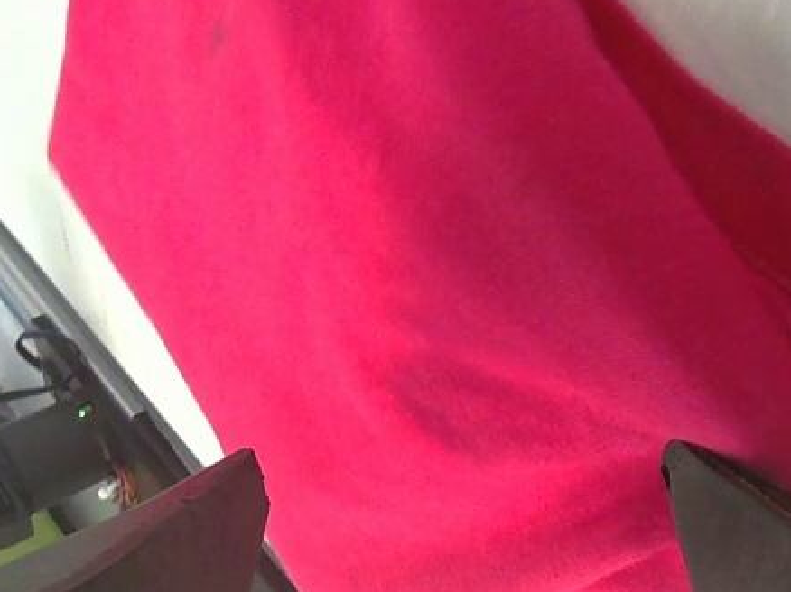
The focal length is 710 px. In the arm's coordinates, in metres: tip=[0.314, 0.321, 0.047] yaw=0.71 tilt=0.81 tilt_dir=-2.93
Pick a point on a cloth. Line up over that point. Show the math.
Cloth: at (455, 253)
Spot straight below the gripper: (543, 411)
Error right in the picture ≈ -0.025 m
Error up in the picture ≈ 0.034 m
Picture right, in the arm's axes = (cos(yaw), sin(yaw)) = (cos(0.71), sin(0.71)) = (0.758, 0.652)
Picture up, in the arm's axes = (-sin(yaw), cos(yaw)) = (-0.652, 0.758)
Move = error right · picture right + error up · picture up = -0.025 · (0.758, 0.652) + 0.034 · (-0.652, 0.758) = (-0.041, 0.009) m
New position = tip + move = (0.314, 0.321) + (-0.041, 0.009) = (0.273, 0.330) m
Length of the move = √((-0.041)² + 0.009²) = 0.042 m
Lined up to begin with (within 0.02 m)? 0.042 ≥ 0.02, so no
